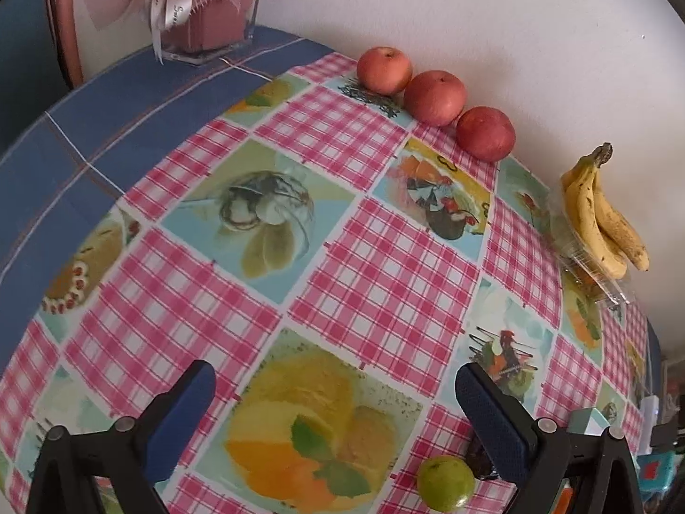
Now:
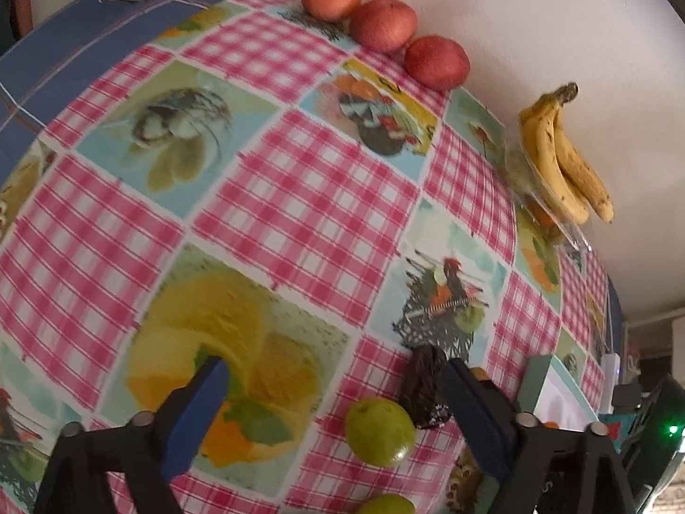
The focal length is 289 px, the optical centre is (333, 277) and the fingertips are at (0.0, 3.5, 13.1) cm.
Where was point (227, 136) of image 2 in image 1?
[311, 224]
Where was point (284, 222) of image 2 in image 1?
[368, 308]
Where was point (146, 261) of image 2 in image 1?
[246, 341]
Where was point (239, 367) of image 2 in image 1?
[330, 433]
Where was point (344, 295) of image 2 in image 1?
[419, 371]
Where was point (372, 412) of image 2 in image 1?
[442, 468]
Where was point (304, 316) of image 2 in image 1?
[386, 390]
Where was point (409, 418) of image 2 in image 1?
[471, 472]
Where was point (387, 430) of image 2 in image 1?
[451, 481]
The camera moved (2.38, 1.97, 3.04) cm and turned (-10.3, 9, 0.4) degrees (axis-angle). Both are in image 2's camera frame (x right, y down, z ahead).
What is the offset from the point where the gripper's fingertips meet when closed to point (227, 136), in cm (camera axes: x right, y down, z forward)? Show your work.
In image 1: (311, 224)
Lens distortion: too large to triangulate
Estimated depth ≈ 17.4 cm
Right of the camera ≈ -7.4 cm
Down from the camera ≈ -9.8 cm
Offset = (right, down, depth) − fingertips = (-7.4, -9.8, 17.4) − (0.0, 3.5, 13.1) = (-7.4, -13.3, 4.3) cm
Between the fingers? no
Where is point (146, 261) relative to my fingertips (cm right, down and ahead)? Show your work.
In image 1: (246, 341)
Lens distortion: too large to triangulate
Estimated depth ≈ 14.0 cm
Right of the camera ≈ -10.6 cm
Down from the camera ≈ -0.9 cm
Offset = (right, down, depth) − fingertips = (-10.6, -0.9, 14.0) − (0.0, 3.5, 13.1) = (-10.6, -4.4, 0.9) cm
Between the fingers? no
